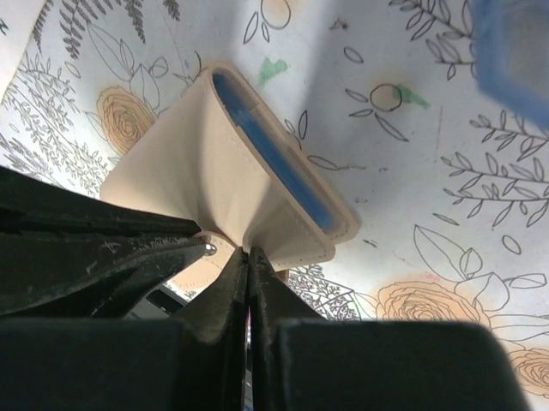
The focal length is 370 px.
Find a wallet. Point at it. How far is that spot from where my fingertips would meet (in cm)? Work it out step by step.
Where the fingertips would meet: at (249, 255), depth ≈ 14.9 cm
Wallet: at (216, 170), depth ≈ 13.1 cm
Ahead = object depth - fingertip depth = 13.1 - 14.9 = -1.8 cm
Right of the fingertips ≈ -1.2 cm
Down from the fingertips ≈ -3.2 cm
Total distance = √(ahead² + right² + down²) = √((-1.8)² + (-1.2)² + (-3.2)²) = 3.9 cm
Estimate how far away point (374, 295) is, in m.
0.150
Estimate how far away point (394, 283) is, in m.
0.140
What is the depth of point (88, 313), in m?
0.118
